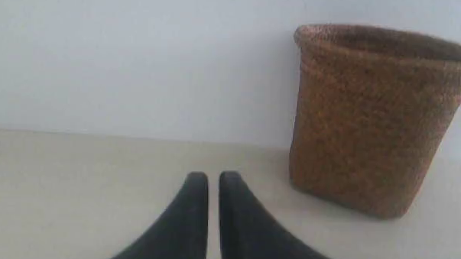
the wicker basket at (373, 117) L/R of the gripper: right
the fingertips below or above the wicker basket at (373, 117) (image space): below
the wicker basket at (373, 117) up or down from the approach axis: down
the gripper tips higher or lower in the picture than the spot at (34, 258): higher
